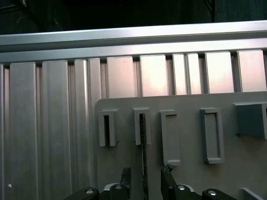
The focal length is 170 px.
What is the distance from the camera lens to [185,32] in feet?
0.65

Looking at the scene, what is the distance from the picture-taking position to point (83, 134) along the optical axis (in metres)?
0.19

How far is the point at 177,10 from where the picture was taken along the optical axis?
3.461 ft

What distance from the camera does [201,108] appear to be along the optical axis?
7.42 inches

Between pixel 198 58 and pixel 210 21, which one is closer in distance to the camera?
pixel 198 58

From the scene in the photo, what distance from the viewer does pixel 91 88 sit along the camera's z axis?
0.20m

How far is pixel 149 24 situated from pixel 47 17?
66.6cm

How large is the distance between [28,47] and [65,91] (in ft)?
0.24

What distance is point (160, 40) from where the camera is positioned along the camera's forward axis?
0.20 meters

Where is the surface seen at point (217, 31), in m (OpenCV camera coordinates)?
(0.104, -0.086, 0.200)

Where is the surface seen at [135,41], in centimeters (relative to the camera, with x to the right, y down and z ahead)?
(0.2, -7.4, 20.1)

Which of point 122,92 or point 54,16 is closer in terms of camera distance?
point 122,92

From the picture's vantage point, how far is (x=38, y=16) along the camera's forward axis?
3.494ft

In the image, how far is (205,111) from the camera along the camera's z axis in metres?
0.18

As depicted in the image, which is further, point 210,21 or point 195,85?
point 210,21

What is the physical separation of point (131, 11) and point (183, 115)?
1054 mm

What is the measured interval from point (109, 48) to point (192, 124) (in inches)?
5.21

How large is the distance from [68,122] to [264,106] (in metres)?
0.20

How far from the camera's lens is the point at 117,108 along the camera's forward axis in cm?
19.0

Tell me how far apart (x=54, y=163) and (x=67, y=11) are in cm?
114.0

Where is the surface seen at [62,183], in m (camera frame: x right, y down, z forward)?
(-0.082, 0.094, 0.190)
